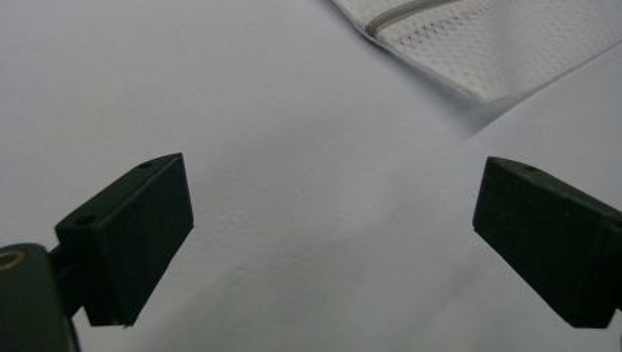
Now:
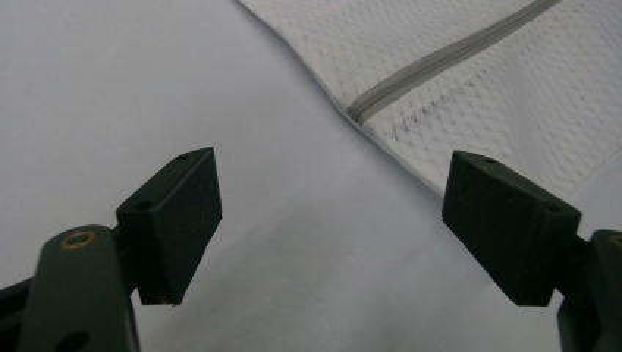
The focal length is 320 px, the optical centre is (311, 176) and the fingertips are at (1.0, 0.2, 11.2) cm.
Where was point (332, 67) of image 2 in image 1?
[356, 1]
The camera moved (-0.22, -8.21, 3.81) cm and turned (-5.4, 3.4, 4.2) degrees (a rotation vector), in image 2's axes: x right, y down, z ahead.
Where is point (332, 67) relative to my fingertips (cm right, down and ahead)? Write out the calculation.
Same point in image 1: (356, 1)
Lens distortion: small
With the camera's turn undone = (356, 1) rotated by (5.4, -3.4, -4.2) degrees = (324, -42)
Parallax in y = -42 − 67 = -109 px
Pixels from centre = -42 − 176 = -218 px
Depth = (focal length × move down − pixels from centre × move ahead) ÷ parallax = (320 × (-8.21) − (-218) × 3.81) ÷ (-109) = (-2627.2 − (-830.58)) ÷ (-109) = -1796.62 ÷ (-109) = 16.5 cm
Right of the camera = (x − centre x) × depth ÷ focal length = (332 − 311) × 16.5 ÷ 320 = 1.1 cm
Down from the camera = (y − centre y) × depth ÷ focal length = (67 − 176) × 16.5 ÷ 320 = -5.6 cm
Offset = (right, down, depth) − fingertips = (1.1, -5.6, 16.5) − (1.0, 0.2, 11.2) = (0.1, -5.8, 5.3) cm
Between the fingers? no
